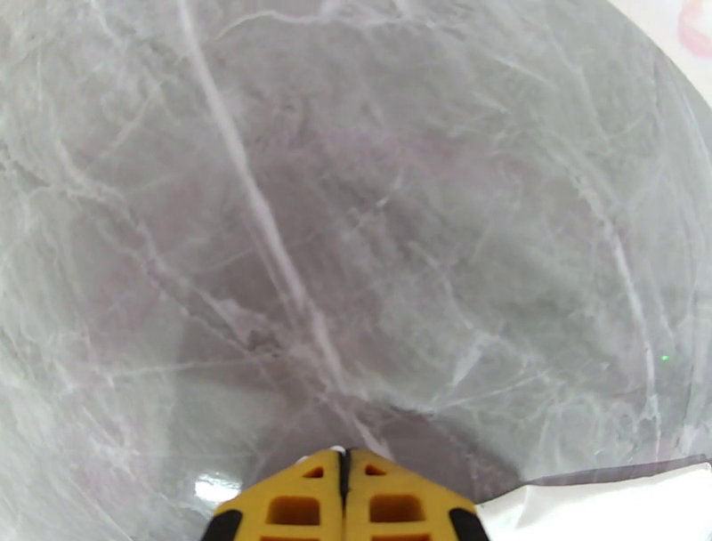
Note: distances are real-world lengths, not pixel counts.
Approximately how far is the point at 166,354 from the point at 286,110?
8.2 centimetres

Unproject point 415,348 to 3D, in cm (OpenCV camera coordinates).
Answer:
(2.1, 2.1, 11.1)

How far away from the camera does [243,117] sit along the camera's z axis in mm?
100

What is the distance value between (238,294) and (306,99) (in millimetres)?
61

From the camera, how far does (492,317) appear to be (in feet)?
0.370

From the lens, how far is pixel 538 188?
0.362ft

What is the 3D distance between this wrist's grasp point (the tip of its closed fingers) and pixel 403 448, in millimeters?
31

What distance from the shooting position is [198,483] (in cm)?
10.9

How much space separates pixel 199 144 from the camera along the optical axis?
10.0 centimetres

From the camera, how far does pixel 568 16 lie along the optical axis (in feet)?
0.345

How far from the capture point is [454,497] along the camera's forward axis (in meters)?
0.063

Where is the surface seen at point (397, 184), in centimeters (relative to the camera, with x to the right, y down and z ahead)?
(1.5, -2.7, 10.6)

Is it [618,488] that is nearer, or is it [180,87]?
[180,87]

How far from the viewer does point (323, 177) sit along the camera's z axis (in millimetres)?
104

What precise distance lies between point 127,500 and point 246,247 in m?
0.113

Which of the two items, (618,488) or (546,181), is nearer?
(546,181)

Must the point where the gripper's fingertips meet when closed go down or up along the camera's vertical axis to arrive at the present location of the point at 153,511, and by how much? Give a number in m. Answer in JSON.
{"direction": "down", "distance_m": 0.043}

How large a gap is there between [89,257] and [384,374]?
0.334 ft

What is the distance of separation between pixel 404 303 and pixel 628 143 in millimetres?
121

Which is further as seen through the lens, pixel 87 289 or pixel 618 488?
pixel 618 488

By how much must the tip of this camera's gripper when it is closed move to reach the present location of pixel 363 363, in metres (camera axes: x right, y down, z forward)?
(0.003, -0.023, 0.020)

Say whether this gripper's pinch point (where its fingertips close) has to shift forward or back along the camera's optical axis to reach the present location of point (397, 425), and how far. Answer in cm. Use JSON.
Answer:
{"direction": "forward", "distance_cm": 2.3}

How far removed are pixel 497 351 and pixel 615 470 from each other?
115 mm

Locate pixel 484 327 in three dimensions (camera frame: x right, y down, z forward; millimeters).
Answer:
(44, 15, 113)

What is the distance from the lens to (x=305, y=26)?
0.098m
